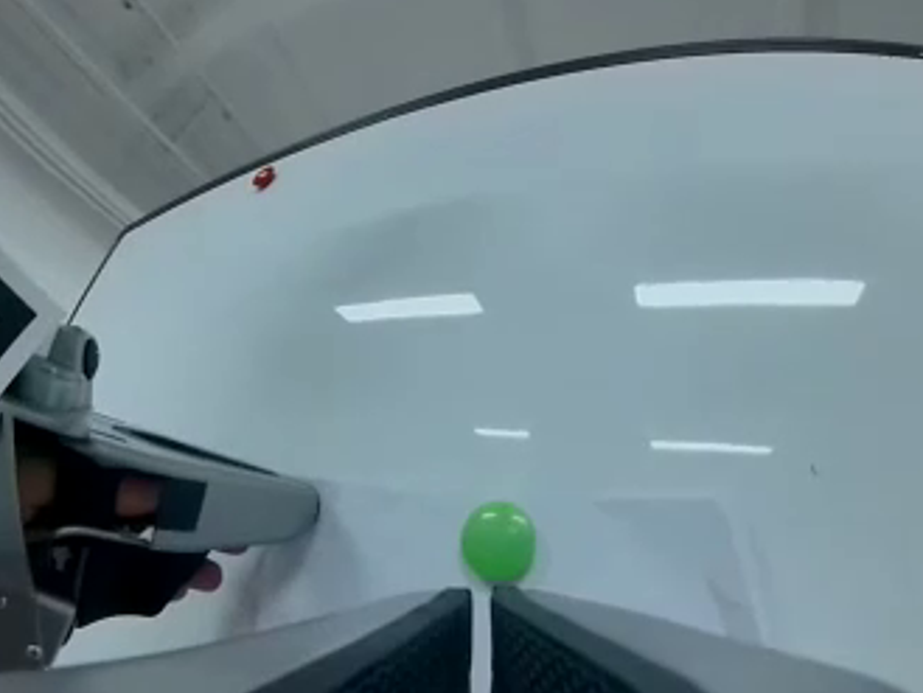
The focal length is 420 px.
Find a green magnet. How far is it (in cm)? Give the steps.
Position in the image: (495, 545)
Edges: (461, 542), (534, 542)
Span in the image = 534 − 461 = 73 px
Physical span ≈ 2.8 cm
Depth = focal length × physical span / span in the image = 420 × 2.8 / 73 = 16.1 cm
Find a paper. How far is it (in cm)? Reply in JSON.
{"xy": [677, 565], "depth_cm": 12.9}
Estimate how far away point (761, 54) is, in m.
0.227
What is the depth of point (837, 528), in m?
0.113
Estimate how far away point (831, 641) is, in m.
0.098
